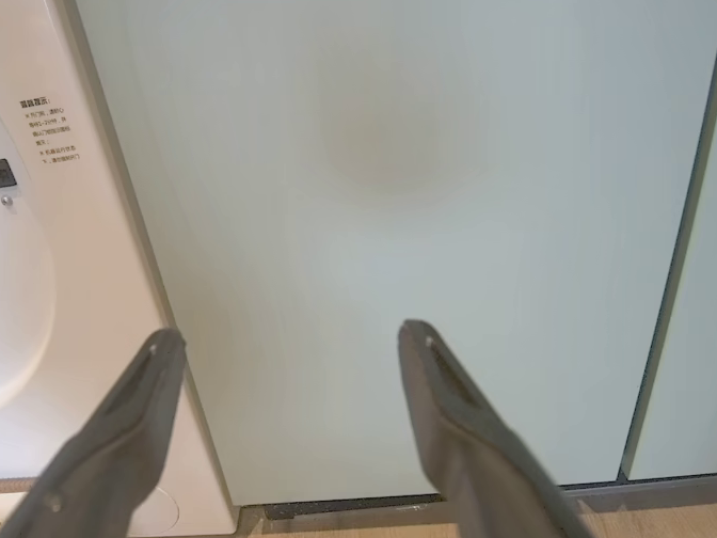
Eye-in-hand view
Question: depth check: the surface at (364, 201) vs the surface at (305, 425), which is farther
Answer: The surface at (305, 425)

Question: I need the actual distance from the surface at (675, 462) to the surface at (305, 425), not the on-screen one. (Unit: centimeters) Roughly is fine.
Answer: About 39 cm

Question: Between the surface at (490, 154) and the surface at (675, 462), which is further from where the shot was taken?
Answer: The surface at (675, 462)

